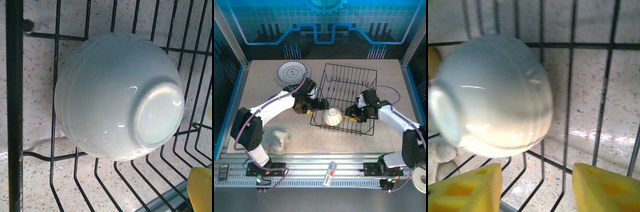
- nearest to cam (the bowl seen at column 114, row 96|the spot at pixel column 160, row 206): the bowl seen at column 114, row 96
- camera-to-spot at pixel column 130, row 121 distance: 13.2cm
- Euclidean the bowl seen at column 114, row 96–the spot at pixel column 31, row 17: 10.0cm
